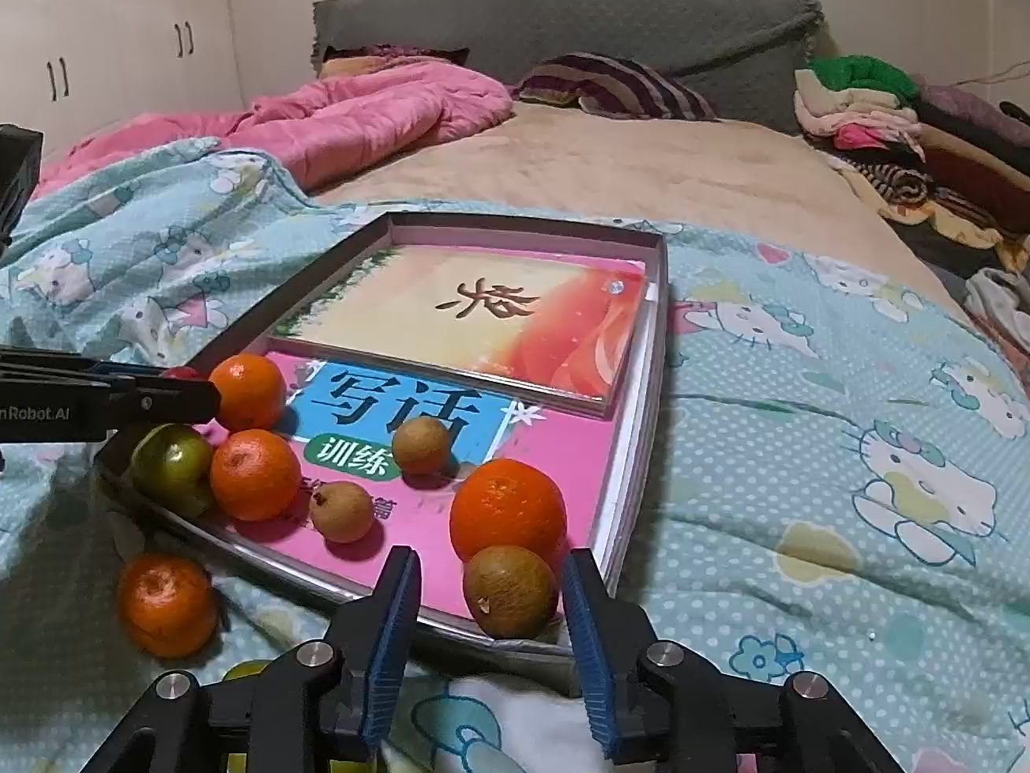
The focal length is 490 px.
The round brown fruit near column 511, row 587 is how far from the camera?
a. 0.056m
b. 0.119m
b
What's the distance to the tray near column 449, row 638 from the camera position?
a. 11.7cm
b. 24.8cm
a
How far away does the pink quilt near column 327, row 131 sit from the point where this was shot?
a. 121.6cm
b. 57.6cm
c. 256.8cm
b
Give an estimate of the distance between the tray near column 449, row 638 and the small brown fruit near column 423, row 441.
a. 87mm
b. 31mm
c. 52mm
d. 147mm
a
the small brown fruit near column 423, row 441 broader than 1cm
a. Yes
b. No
a
